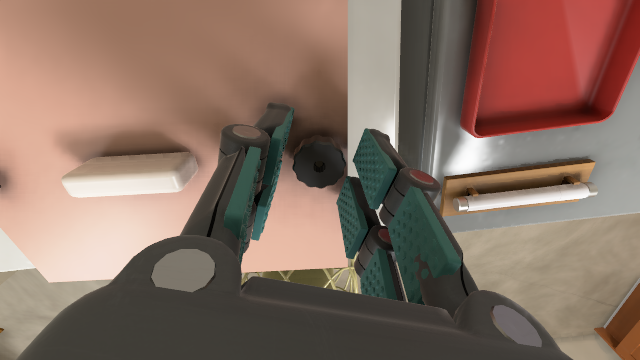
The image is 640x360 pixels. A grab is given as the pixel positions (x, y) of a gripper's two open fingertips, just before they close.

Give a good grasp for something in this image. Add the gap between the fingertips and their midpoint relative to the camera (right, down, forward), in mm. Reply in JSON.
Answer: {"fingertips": [[127, 127], [157, 199]], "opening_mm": 46, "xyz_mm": [-100, -8, 145]}

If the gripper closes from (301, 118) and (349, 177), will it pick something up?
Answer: Yes

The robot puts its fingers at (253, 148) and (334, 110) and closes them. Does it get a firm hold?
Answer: No

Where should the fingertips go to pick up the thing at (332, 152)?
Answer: [[273, 156], [363, 154]]

